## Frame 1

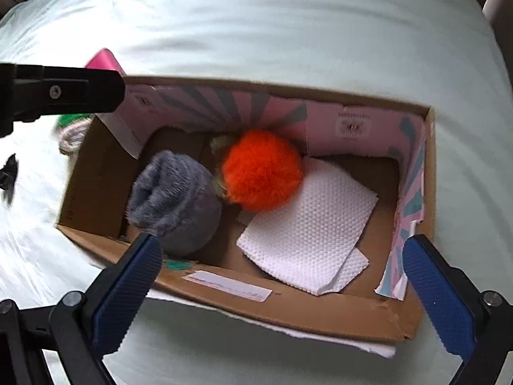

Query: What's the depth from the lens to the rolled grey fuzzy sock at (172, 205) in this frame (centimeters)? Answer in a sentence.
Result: Measured from the camera, the rolled grey fuzzy sock at (172, 205) is 20.9 centimeters away.
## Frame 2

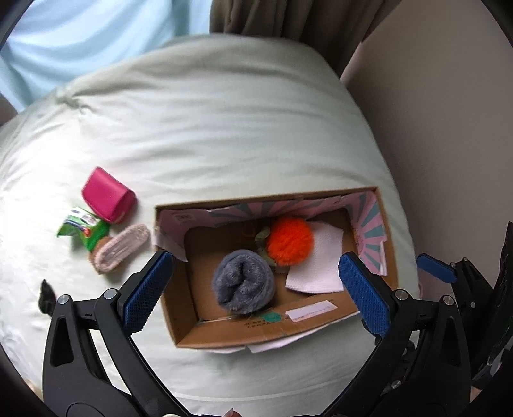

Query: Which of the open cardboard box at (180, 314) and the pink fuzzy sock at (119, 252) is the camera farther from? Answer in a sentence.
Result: Between the open cardboard box at (180, 314) and the pink fuzzy sock at (119, 252), the more distant from the lens is the pink fuzzy sock.
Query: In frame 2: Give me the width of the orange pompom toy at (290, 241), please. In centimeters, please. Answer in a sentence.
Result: The real-world width of the orange pompom toy at (290, 241) is close to 6.4 centimeters.
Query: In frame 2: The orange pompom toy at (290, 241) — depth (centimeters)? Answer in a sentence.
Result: The depth of the orange pompom toy at (290, 241) is 24.3 centimeters.
